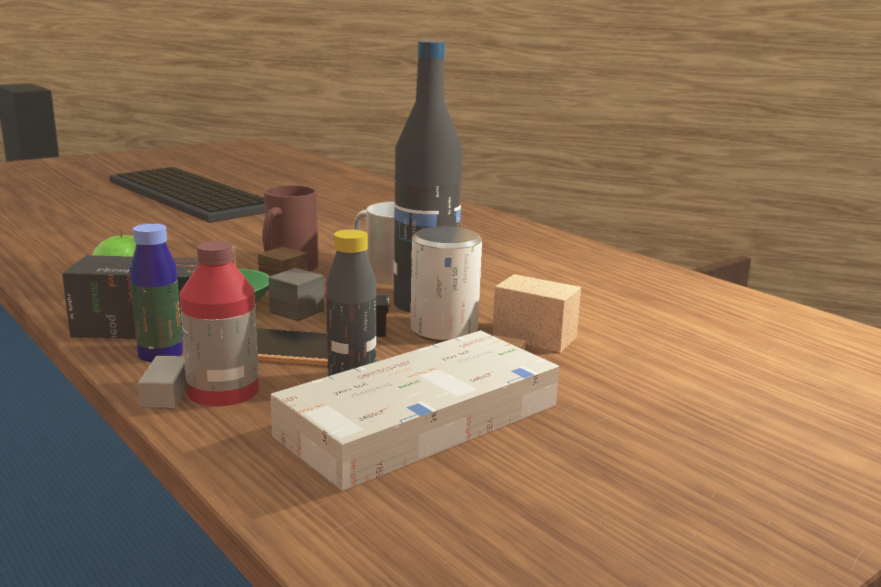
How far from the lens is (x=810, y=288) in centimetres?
324.1

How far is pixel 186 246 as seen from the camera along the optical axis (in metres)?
1.24

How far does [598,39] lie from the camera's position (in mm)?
3218

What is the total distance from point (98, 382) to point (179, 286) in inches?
5.12

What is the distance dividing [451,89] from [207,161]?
1.82 meters

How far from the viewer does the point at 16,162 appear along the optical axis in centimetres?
173.8

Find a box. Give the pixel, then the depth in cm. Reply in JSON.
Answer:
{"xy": [537, 312], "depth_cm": 91.1}

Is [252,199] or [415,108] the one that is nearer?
[415,108]

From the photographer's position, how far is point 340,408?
0.69 m

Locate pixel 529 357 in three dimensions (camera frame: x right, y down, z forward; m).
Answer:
(0.081, 0.058, 0.798)

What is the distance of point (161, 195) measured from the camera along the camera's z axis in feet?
4.78

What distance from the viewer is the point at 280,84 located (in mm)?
3704

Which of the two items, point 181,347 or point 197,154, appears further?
point 197,154

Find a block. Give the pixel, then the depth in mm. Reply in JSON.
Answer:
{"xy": [296, 293], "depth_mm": 964}

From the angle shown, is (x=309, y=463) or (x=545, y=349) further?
(x=545, y=349)

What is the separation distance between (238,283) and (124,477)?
6.005ft

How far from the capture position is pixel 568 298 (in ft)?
2.96

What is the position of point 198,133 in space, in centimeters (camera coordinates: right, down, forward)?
(-108.4, -71.8, 391.3)

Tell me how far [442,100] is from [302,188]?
0.934 feet
